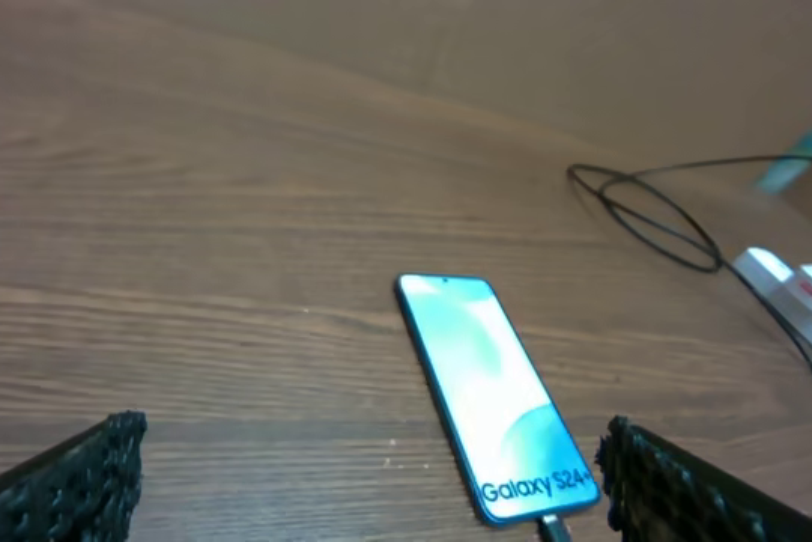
To be level with the phone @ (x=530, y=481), the gripper must still advance 10.3 cm.
Before approaching the phone, the arm must first move 7.7 cm right and 13.0 cm down.
